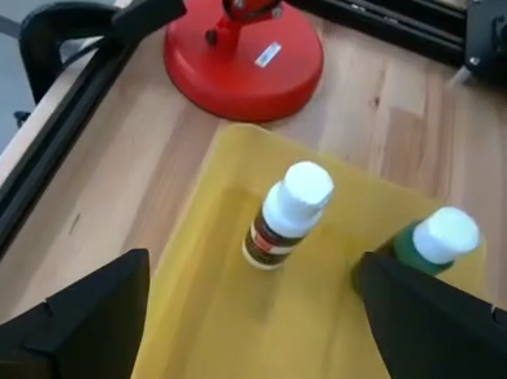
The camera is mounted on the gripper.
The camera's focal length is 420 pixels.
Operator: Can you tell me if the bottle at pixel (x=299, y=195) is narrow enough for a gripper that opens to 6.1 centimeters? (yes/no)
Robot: yes
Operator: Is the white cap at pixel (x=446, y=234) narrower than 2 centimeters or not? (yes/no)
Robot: no
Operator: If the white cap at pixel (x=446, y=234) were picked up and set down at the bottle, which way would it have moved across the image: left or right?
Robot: left
